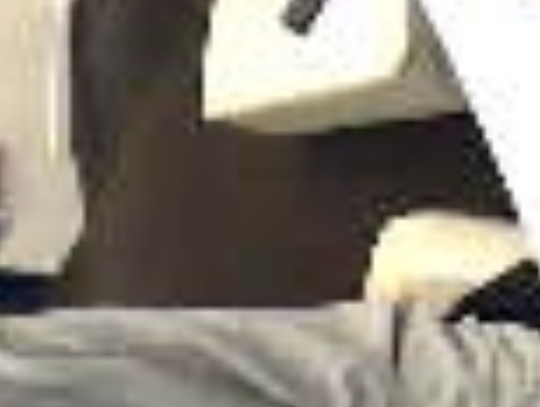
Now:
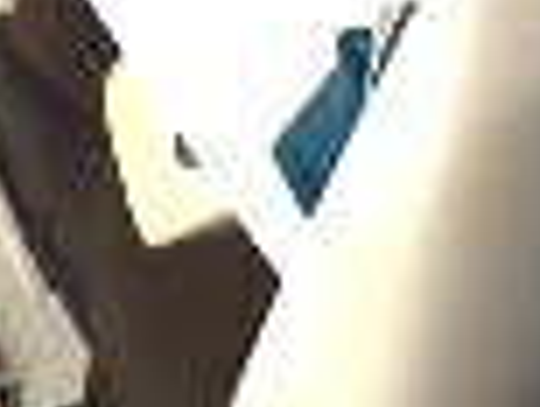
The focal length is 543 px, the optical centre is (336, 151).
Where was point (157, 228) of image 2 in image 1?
[219, 100]
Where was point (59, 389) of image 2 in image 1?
[39, 252]
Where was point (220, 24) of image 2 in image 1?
out of view
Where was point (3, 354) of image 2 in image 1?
[0, 191]
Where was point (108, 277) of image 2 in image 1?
[132, 161]
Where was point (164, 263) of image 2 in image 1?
[203, 161]
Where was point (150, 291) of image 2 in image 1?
[175, 185]
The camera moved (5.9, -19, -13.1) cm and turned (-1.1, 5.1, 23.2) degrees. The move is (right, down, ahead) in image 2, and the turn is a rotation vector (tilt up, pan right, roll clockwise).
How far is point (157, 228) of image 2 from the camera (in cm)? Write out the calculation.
In image 1: (219, 100)
Lens distortion: too large to triangulate
Depth ≈ 117.9 cm
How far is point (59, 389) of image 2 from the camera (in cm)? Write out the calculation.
In image 1: (39, 252)
Lens distortion: too large to triangulate
Depth ≈ 234.2 cm
